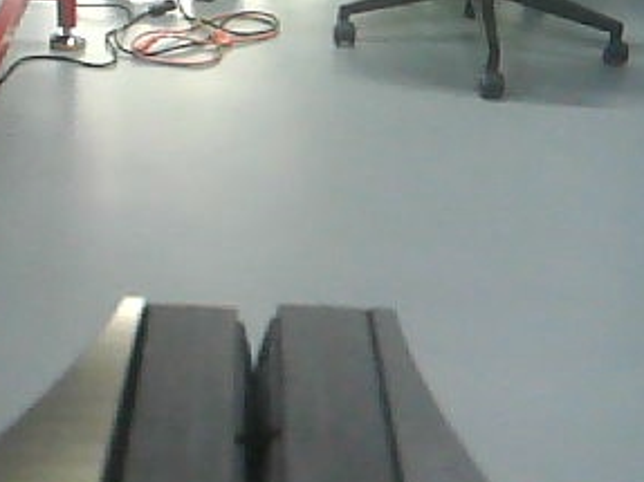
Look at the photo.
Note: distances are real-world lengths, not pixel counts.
The estimated distance from the spot at 633,238 to the spot at 360,158 is 0.47 metres.
Measured in 3D, the distance from the spot at 113,357 to the spot at 427,207 is 1.75 metres.
The estimated depth of the spot at 427,207 from the camera is 1.85 metres.
Seen from the camera, the spot at 553,256 lies at a depth of 1.77 metres.
Comparing how far the spot at 360,158 and the spot at 113,357 are from the camera, the nearer is the spot at 113,357.
Seen from the camera, the spot at 425,117 lies at a depth of 2.13 metres.
The spot at 490,339 lies at roughly 1.57 metres from the camera.
Measured in 3D, the distance from the spot at 425,117 to the spot at 553,256 is 0.47 metres.
